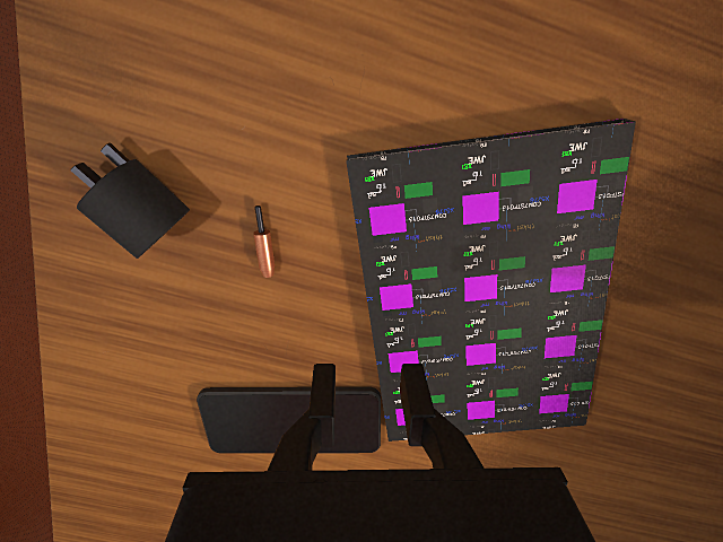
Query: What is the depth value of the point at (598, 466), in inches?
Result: 15.1 inches
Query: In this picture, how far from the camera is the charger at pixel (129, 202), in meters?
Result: 0.228 meters
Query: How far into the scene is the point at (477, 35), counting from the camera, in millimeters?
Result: 224 millimeters
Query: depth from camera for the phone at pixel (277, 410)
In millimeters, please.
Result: 344 millimeters
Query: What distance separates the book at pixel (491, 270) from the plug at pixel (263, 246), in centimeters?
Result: 15.1 centimeters
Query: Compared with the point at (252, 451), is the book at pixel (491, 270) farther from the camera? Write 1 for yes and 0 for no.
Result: 0
